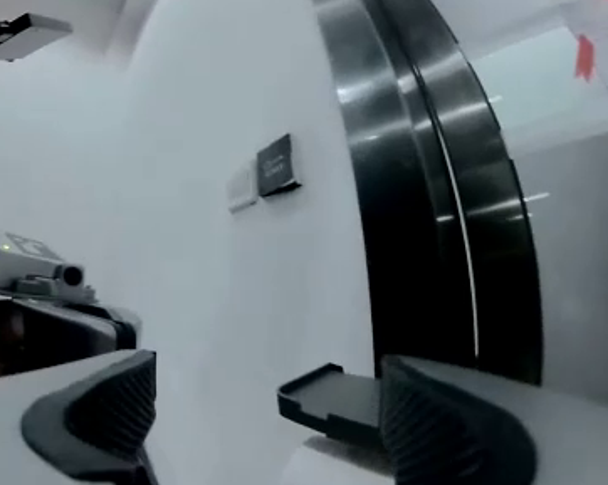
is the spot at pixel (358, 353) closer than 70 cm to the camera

Yes.

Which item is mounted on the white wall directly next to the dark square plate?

A white square plate

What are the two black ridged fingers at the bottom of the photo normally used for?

Gripping and holding objects

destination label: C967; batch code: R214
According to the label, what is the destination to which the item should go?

C967

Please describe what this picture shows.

A gripper with two black ridged fingers is seen near a white wall that bears two small square plates, with dark, shiny metal panels to the right.

